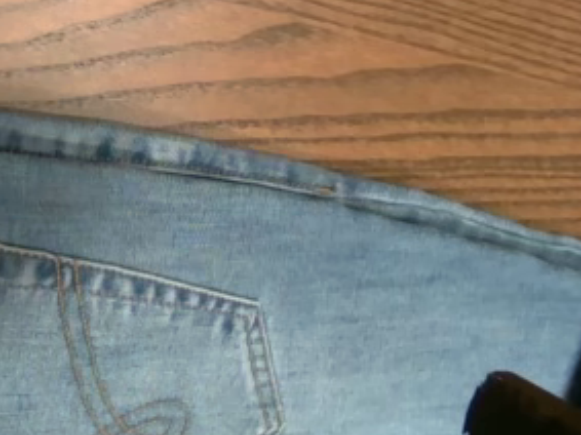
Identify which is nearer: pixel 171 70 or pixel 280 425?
pixel 171 70

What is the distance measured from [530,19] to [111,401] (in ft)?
0.785

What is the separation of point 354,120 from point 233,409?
0.417 feet

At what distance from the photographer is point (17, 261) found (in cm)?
21.5

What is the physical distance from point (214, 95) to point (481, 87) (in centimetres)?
12.7

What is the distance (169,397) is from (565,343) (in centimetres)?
21.6

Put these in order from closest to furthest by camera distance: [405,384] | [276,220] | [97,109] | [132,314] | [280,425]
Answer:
1. [97,109]
2. [132,314]
3. [276,220]
4. [280,425]
5. [405,384]

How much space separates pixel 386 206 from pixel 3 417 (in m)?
0.174

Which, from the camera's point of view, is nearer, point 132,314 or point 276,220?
point 132,314

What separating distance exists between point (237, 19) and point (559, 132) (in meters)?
0.175

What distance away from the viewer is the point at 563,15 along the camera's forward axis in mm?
319

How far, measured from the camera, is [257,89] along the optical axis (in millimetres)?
252

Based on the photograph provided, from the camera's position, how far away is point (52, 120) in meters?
0.215

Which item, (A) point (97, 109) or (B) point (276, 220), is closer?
(A) point (97, 109)

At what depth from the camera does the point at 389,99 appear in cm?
28.3

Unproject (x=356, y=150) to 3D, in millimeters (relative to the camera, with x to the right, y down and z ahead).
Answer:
(26, -28, 282)

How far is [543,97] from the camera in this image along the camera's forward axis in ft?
1.070

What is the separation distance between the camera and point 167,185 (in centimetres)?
24.3

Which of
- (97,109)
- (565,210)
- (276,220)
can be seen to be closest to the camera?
(97,109)

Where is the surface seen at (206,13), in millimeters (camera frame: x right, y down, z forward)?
(-30, -73, 233)

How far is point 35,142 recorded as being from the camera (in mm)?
214

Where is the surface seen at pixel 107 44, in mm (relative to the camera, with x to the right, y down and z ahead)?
(-62, -59, 218)

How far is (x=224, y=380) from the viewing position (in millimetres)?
273
